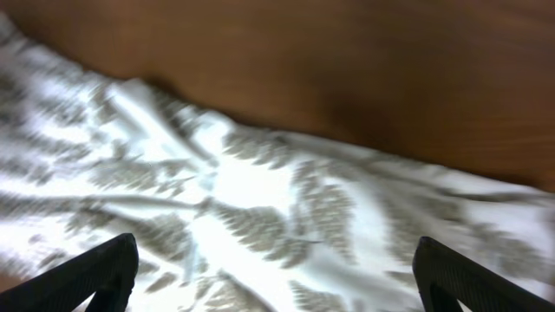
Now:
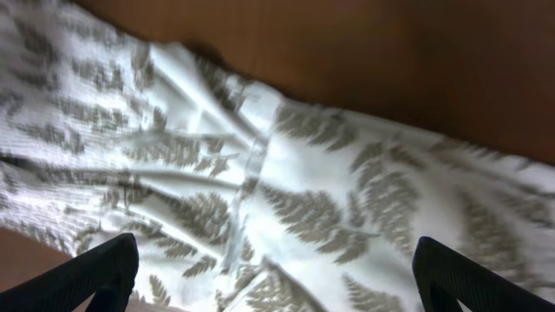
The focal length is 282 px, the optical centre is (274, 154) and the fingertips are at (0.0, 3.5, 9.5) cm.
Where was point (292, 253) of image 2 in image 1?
[244, 263]
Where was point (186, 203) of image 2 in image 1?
[146, 224]
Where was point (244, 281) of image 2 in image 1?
[201, 291]
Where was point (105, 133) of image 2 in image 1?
[69, 164]
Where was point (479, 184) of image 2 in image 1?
[402, 190]
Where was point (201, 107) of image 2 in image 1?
[157, 136]
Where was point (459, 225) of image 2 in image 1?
[386, 228]
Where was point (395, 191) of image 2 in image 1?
[331, 201]
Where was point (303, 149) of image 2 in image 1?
[249, 169]
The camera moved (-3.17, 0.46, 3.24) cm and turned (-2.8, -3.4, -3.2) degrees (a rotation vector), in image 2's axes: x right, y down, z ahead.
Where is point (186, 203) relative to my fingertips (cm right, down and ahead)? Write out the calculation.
Same point in image 1: (146, 224)
Lens distortion: small
Without the rotation = (146, 224) rotated by (2.8, 3.4, 3.2) degrees = (164, 201)
Disparity in x = 164 − 186 = -22 px
Pixels from centre = 164 − 274 = -110 px
Depth = (focal length × move right − pixels from centre × move ahead) / disparity = (282 × (-3.17) − (-110) × 3.24) / (-22) = (-893.94 − (-356.4)) / (-22) = -537.54 / (-22) = 24.4 cm
Right of the camera ≈ -7.8 cm
Down from the camera ≈ 4.2 cm
From the fingertips = (right, down, depth) − fingertips = (-7.8, 4.2, 24.4) − (0.0, 3.5, 9.5) = (-7.8, 0.7, 14.9) cm
Is that point where the fingertips would close? no
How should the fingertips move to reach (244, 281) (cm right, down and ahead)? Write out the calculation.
Same point in image 1: (201, 291)
Lens distortion: small
Without the rotation = (201, 291) rotated by (2.8, 3.4, 3.2) degrees = (213, 269)
Disparity in x = 213 − 244 = -31 px
Pixels from centre = 213 − 274 = -61 px
Depth = (focal length × move right − pixels from centre × move ahead) / disparity = (282 × (-3.17) − (-61) × 3.24) / (-31) = (-893.94 − (-197.64)) / (-31) = -696.3 / (-31) = 22.5 cm
Right of the camera = (x − centre x) × depth / focal length = (244 − 274) × 22.5 / 282 = -2.4 cm
Down from the camera = (y − centre y) × depth / focal length = (281 − 154) × 22.5 / 282 = 10.1 cm
From the fingertips = (right, down, depth) − fingertips = (-2.4, 10.1, 22.5) − (0.0, 3.5, 9.5) = (-2.4, 6.6, 13.0) cm
Is that point where the fingertips would close? no
